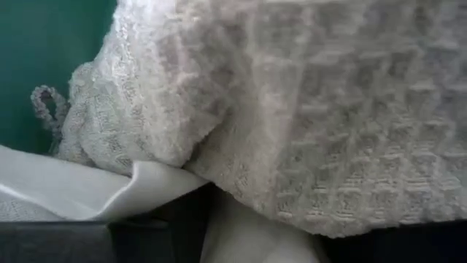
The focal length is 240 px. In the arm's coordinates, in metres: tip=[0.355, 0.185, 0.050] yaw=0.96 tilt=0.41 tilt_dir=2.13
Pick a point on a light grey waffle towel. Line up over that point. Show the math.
Light grey waffle towel: at (299, 94)
Where the gripper would land: (257, 175)
Gap right in the image ≈ -0.006 m (measured in the arm's xy plane; from this camera angle, the point appears right of the landing spot)
Gap up in the image ≈ 0.025 m
Image right, in the arm's axes = (cos(yaw), sin(yaw)) = (cos(0.96), sin(0.96)) = (0.574, 0.819)
Image up, in the arm's axes = (-sin(yaw), cos(yaw)) = (-0.819, 0.574)
Move = gap right * image right + gap up * image up = -0.006 * (0.574, 0.819) + 0.025 * (-0.819, 0.574) = (-0.024, 0.009) m
New position = tip + move = (0.355, 0.185) + (-0.024, 0.009) = (0.331, 0.194) m
Distance to move = sqrt((-0.024)^2 + 0.009^2) = 0.026 m
Lined up already (within 0.02 m)? 0.026 >= 0.02, so no
